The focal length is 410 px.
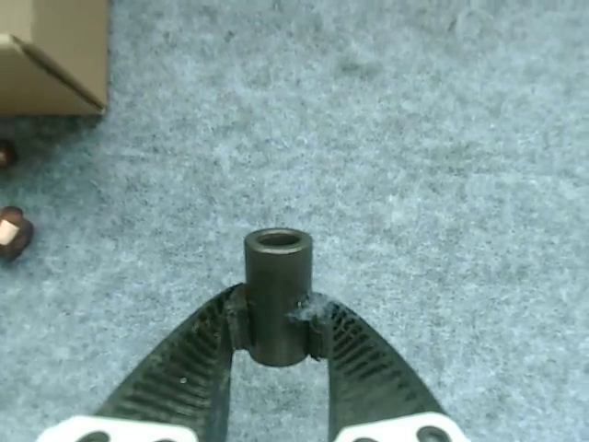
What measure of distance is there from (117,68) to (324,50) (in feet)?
0.27

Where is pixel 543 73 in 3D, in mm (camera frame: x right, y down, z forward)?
(96, -60, 168)

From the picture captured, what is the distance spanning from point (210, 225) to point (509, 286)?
11.8 centimetres

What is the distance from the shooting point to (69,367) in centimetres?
15.6

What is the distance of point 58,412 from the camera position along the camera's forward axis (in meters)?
0.15

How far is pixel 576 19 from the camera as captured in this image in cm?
17.0

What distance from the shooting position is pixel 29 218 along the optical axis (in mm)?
160

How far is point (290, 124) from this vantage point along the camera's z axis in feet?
0.54

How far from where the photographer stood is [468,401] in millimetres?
157

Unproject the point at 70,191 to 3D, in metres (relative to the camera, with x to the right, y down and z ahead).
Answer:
(-0.091, -0.011, 0.161)

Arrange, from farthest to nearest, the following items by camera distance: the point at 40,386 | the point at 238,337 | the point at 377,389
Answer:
1. the point at 40,386
2. the point at 238,337
3. the point at 377,389

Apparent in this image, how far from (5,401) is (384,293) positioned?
5.85 inches

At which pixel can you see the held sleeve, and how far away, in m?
(277, 277), 0.107 m

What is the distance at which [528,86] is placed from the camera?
0.548 feet

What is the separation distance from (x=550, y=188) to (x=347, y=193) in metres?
0.08

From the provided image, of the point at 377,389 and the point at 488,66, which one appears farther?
the point at 488,66

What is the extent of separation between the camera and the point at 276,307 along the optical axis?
0.11 metres

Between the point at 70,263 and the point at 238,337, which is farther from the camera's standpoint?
the point at 70,263
